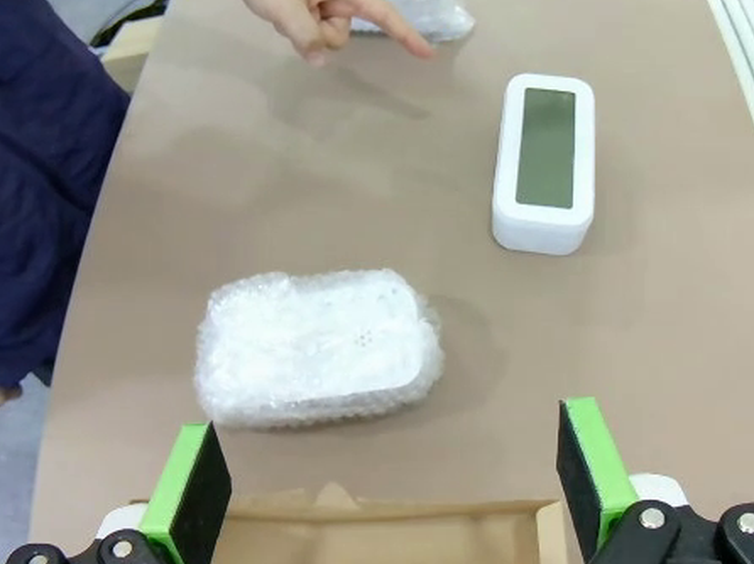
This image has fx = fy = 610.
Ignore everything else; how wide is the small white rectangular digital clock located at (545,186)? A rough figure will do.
Around 7 cm.
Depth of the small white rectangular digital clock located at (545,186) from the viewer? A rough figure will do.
Around 42 cm.
